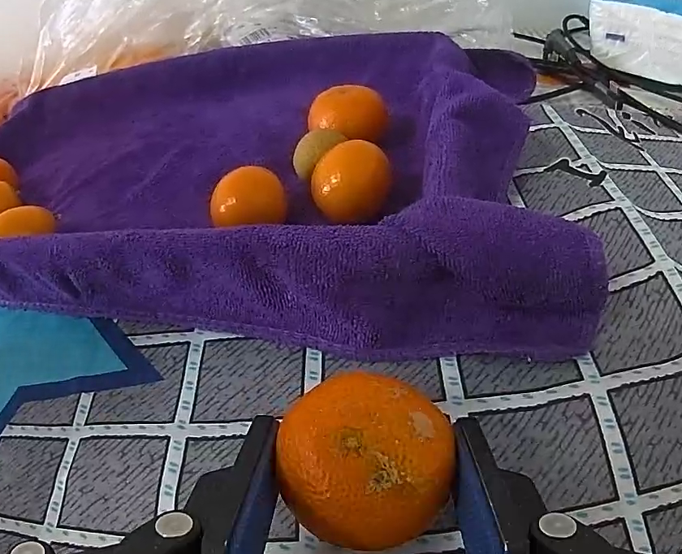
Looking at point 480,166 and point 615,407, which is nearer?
point 615,407

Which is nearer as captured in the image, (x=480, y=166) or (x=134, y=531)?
(x=134, y=531)

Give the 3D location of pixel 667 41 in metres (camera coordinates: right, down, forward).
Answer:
(0.231, -0.175, 0.274)

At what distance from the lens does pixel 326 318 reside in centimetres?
15.6

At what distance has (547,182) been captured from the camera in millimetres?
205

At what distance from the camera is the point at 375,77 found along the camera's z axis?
0.290 m

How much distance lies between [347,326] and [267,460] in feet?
0.207

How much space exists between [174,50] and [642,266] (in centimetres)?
38.7

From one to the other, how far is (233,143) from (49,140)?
177 millimetres

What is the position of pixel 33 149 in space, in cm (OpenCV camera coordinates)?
(-23.5, -10.0, 32.2)

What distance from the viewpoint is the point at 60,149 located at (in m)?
0.323

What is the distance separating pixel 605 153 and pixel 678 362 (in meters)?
0.131

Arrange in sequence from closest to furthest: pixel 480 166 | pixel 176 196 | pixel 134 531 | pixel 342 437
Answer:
1. pixel 134 531
2. pixel 342 437
3. pixel 480 166
4. pixel 176 196

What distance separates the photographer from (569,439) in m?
0.122

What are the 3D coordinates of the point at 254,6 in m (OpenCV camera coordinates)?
(-0.071, -0.215, 0.354)

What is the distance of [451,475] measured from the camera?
0.099 meters

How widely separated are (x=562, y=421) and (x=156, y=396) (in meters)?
0.129

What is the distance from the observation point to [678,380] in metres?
0.123

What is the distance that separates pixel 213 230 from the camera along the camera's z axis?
158 mm

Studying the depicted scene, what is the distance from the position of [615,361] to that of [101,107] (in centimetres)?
36.9

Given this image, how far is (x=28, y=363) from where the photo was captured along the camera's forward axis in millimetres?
178

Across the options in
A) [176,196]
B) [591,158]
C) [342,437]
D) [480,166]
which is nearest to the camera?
[342,437]
